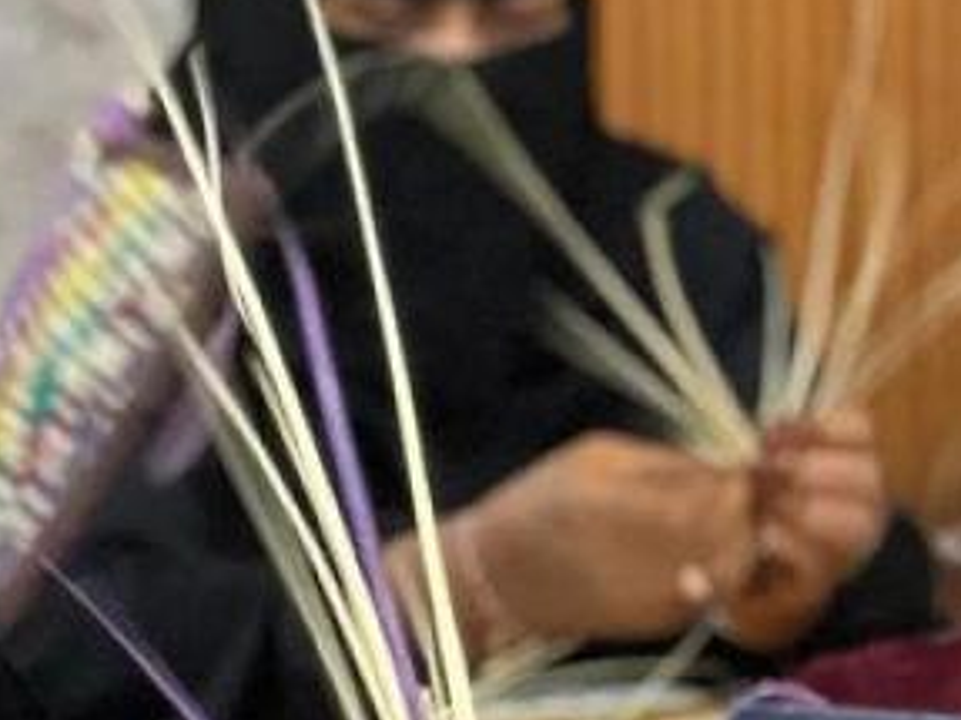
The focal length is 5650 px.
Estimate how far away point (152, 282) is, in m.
2.618
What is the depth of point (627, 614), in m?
2.825
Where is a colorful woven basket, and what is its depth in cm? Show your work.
Pixel: (88, 349)
Edge pixels: (1, 617), (155, 142)
Span in pixels = sqrt((155 - 1)**2 + (617 - 142)**2) = 499 px
Actual span ~ 23.5 cm
Depth = focal length * actual span / span in pixels = 5650 * 23.5 / 499 = 266.1 cm
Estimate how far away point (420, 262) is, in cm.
314.4
